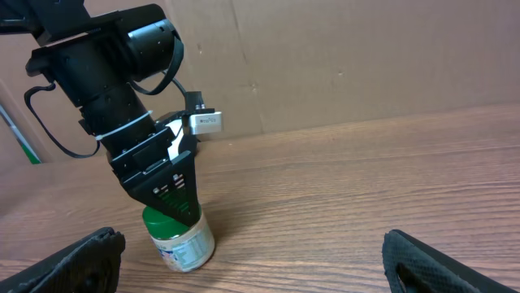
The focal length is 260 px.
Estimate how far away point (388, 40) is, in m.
0.512
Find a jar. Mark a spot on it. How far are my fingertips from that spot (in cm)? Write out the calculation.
Where the fingertips would meet: at (257, 242), depth: about 9.5 cm
Jar: at (183, 241), depth: about 30.1 cm
Forward = object depth - fingertip depth = 30.1 - 9.5 = 20.6 cm
Right of the fingertips: about -8.5 cm
Down from the fingertips: about 7.5 cm
Distance = sqrt(forward^2 + right^2 + down^2) = sqrt(20.6^2 + (-8.5)^2 + 7.5^2) = 23.5 cm
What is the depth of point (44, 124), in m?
0.836
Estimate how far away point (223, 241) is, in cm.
35.9
